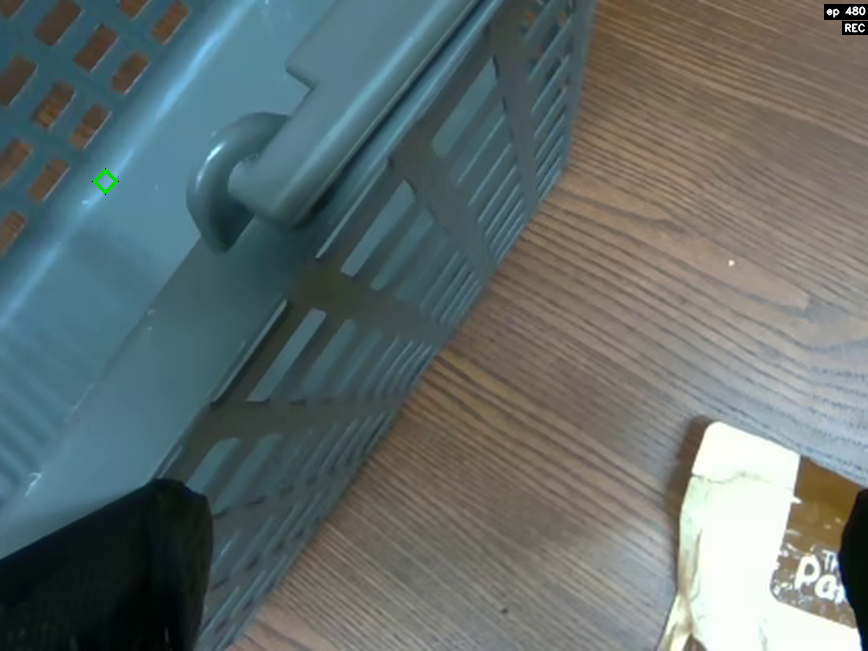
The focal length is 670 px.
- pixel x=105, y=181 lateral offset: Left 237 millimeters
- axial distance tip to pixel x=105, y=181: 296 millimeters
